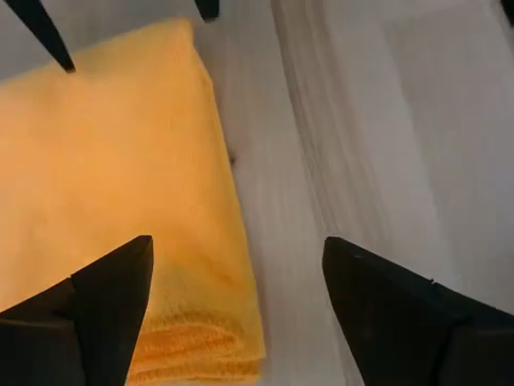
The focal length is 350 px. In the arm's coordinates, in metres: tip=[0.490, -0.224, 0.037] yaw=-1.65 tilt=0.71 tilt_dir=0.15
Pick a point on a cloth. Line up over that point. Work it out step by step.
Cloth: pixel (55, 183)
Spot straight below the gripper: (246, 268)
Error right in the picture ≈ -0.083 m
Error up in the picture ≈ 0.039 m
Picture right, in the arm's axes = (cos(yaw), sin(yaw)) = (cos(-1.65), sin(-1.65)) = (-0.079, -0.997)
Picture up, in the arm's axes = (-sin(yaw), cos(yaw)) = (0.997, -0.079)
Move = error right × picture right + error up × picture up = -0.083 × (-0.079, -0.997) + 0.039 × (0.997, -0.079) = (0.045, 0.080) m
Goal = tip + move = (0.490, -0.224) + (0.045, 0.080) = (0.535, -0.144) m
Distance to move = √(0.045² + 0.080²) = 0.092 m
Lined up to begin with (within 0.02 m)? 0.092 ≥ 0.02, so no
